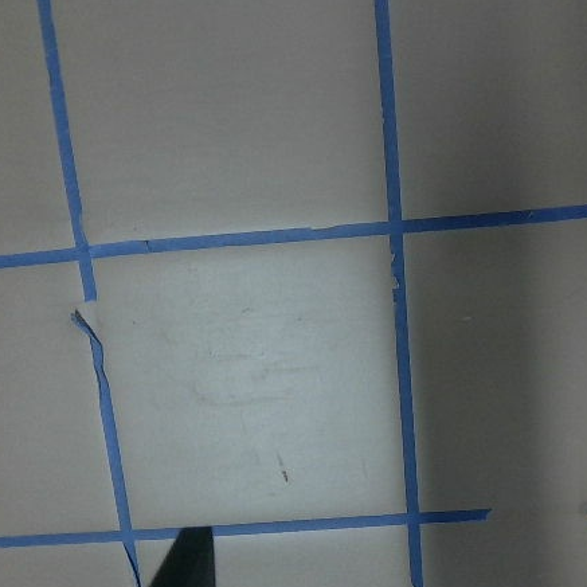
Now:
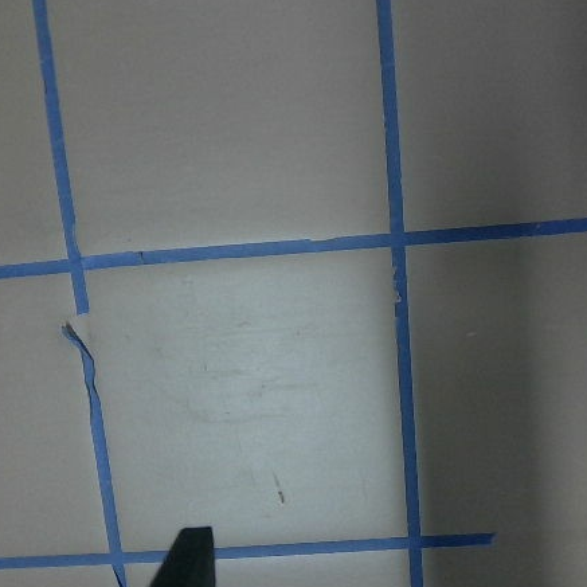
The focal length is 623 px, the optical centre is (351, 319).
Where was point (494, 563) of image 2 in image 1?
[490, 538]
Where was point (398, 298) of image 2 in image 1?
[396, 285]
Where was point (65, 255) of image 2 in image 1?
[72, 244]
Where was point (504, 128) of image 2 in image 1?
[499, 118]
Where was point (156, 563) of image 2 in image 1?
[165, 543]
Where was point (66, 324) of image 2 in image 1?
[75, 311]
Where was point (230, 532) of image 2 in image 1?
[236, 511]
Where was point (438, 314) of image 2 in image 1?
[435, 300]
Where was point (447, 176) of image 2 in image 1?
[444, 166]
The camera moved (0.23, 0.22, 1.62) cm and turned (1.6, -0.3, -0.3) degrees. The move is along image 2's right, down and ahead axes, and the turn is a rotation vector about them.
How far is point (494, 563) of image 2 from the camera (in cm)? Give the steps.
Match in image 1: (490, 538)
Lens distortion: small
Corrected for the turn = (490, 538) rotated by (-1.6, 0.3, 0.3) degrees = (494, 559)
Parallax in y = 559 − 563 = -4 px, too small to triangulate
Estimated depth ≈ 50.0 cm
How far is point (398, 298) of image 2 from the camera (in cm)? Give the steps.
Match in image 1: (396, 285)
Lens distortion: small
Corrected for the turn = (396, 285) rotated by (-1.6, 0.3, 0.3) degrees = (399, 303)
Parallax in y = 303 − 298 = 5 px, too small to triangulate
Estimated depth ≈ 46.6 cm
